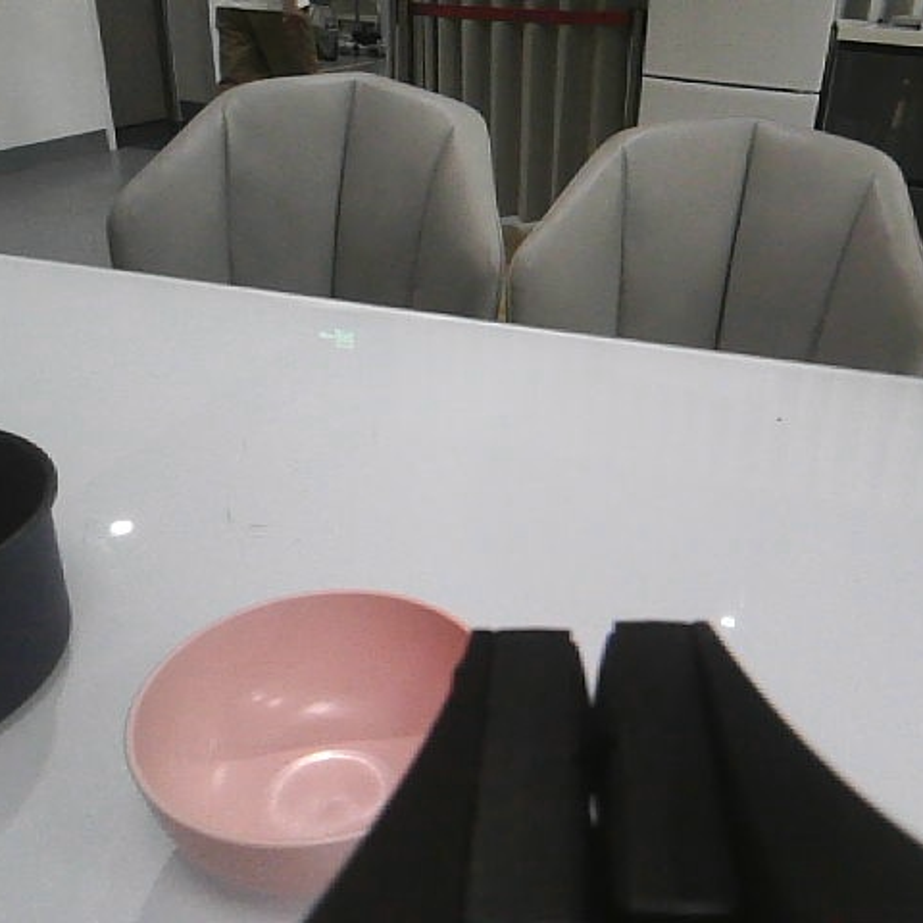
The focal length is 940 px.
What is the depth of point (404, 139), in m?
1.174
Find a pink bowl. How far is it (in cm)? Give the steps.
Pixel: (277, 729)
Edges: (196, 864), (353, 590)
Size in the image = √((353 − 196)² + (864 − 590)²) = 316 px
Physical size ≈ 12.8 cm
Depth = focal length × physical size / size in the image = 940 × 12.8 / 316 = 38.1 cm
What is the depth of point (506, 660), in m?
0.104
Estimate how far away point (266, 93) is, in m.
1.193
